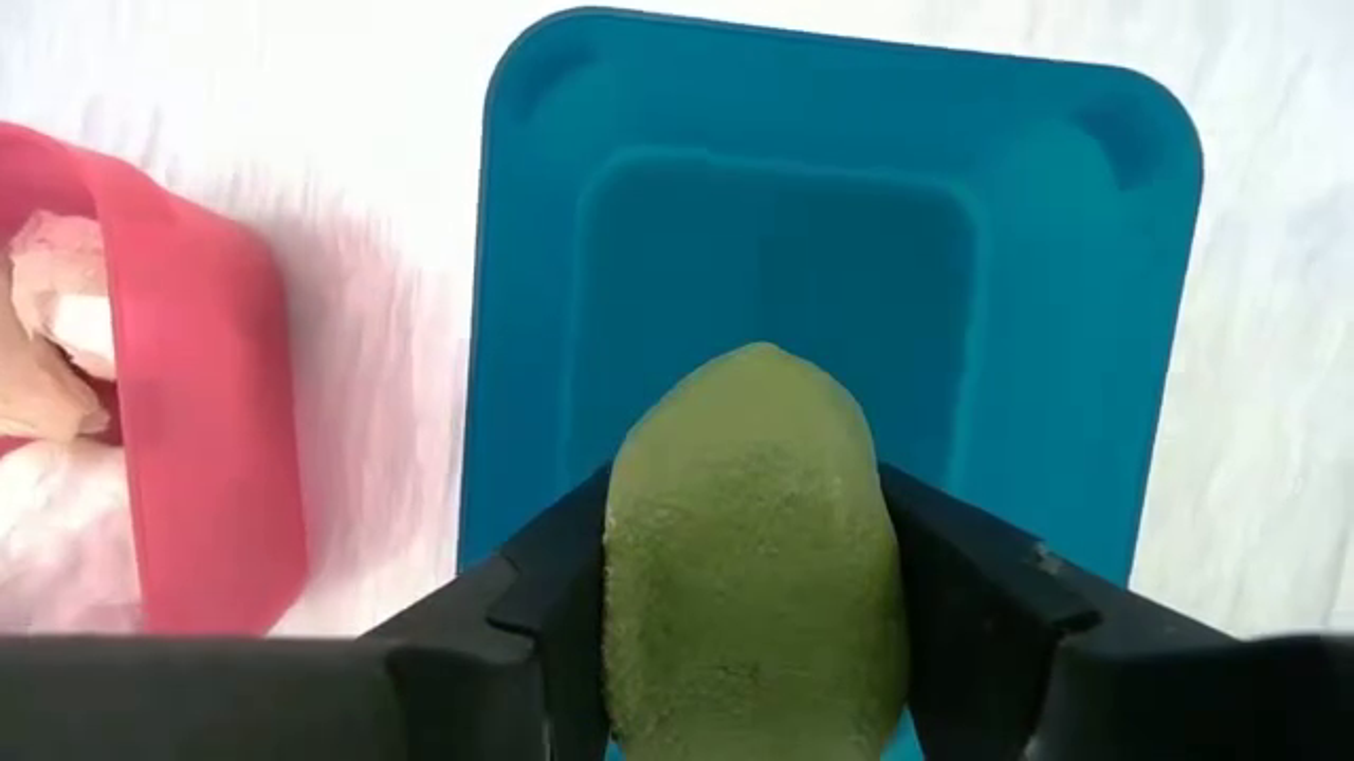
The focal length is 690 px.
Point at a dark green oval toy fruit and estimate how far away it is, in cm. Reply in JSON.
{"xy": [739, 537], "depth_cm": 7.7}
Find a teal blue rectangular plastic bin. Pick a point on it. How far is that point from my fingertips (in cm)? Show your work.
Where the fingertips would meet: at (746, 507), depth: about 11.0 cm
Teal blue rectangular plastic bin: at (1058, 318), depth: about 15.3 cm
Forward = object depth - fingertip depth = 15.3 - 11.0 = 4.3 cm
Right of the fingertips: about 7.4 cm
Down from the fingertips: about -3.5 cm
Distance = sqrt(forward^2 + right^2 + down^2) = sqrt(4.3^2 + 7.4^2 + (-3.5)^2) = 9.2 cm
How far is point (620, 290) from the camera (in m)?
0.18
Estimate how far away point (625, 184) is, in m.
0.18
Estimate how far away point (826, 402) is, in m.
0.09
